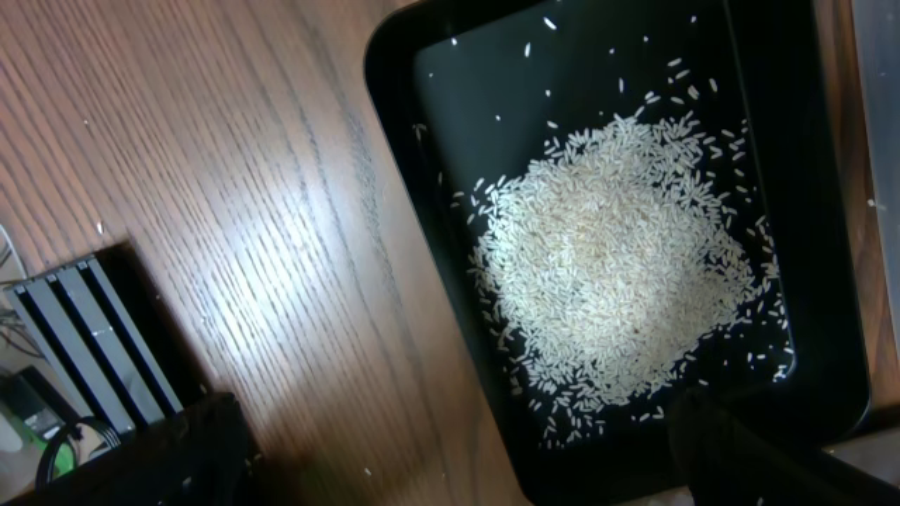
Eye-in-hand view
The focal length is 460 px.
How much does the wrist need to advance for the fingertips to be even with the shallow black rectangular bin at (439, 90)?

17.5 cm

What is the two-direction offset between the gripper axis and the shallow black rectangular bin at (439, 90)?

Left 0.7 cm; up 4.5 cm

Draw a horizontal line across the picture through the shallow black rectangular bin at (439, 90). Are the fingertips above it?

No

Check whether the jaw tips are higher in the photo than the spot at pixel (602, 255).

No

